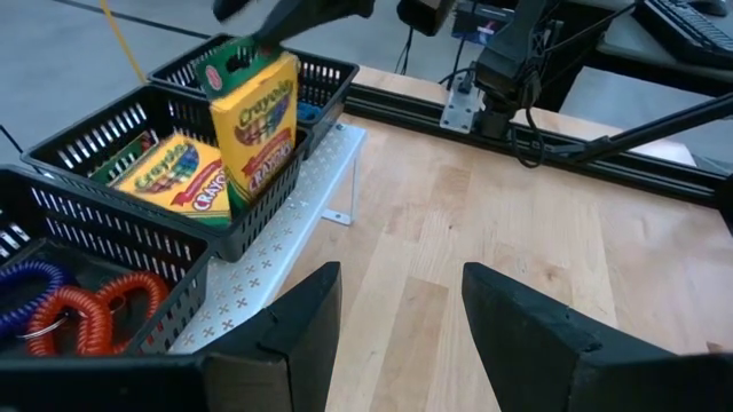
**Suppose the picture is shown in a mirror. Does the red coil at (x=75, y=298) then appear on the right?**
Yes.

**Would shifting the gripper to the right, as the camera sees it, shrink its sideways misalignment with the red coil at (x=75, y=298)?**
No.

